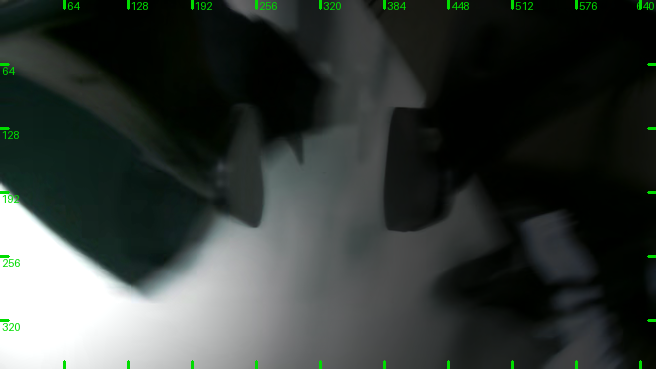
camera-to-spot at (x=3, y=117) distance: 19.2 centimetres
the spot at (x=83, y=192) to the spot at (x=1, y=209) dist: 5.1 centimetres
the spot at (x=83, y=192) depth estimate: 21.2 centimetres
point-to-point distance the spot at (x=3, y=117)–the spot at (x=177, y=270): 16.3 centimetres
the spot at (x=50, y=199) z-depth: 20.5 centimetres
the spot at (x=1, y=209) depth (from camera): 19.6 centimetres
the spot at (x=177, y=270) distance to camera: 24.0 centimetres
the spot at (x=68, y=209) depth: 20.9 centimetres
